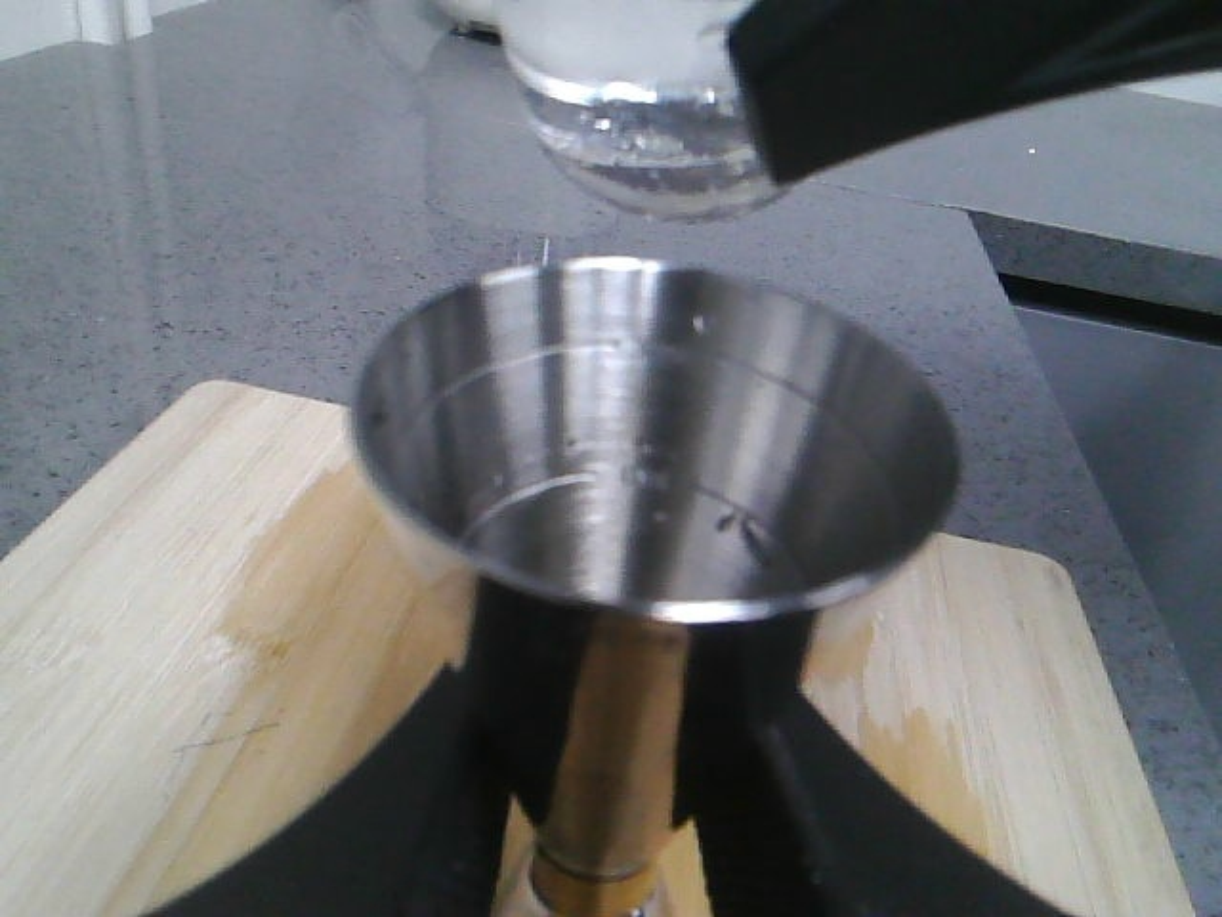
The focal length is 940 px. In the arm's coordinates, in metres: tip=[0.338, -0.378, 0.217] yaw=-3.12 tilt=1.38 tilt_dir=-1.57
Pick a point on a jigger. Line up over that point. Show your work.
Jigger: pixel (634, 463)
Where the gripper would land: (608, 688)
Offset right in the image ≈ -0.001 m
Offset up in the image ≈ 0.000 m
Image right, in the arm's axes = (cos(yaw), sin(yaw)) = (cos(-3.12), sin(-3.12)) = (-1.000, -0.022)
Image up, in the arm's axes = (-sin(yaw), cos(yaw)) = (0.022, -1.000)
Move = offset right × image right + offset up × image up = -0.001 × (-1.000, -0.022) + 0.000 × (0.022, -1.000) = (0.001, 0.000) m
Goal = tip + move = (0.338, -0.378) + (0.001, 0.000) = (0.339, -0.378) m
Length of the move = √(0.001² + 0.000²) = 0.001 m
Already lined up (within 0.02 m)? 0.001 < 0.02, so yes
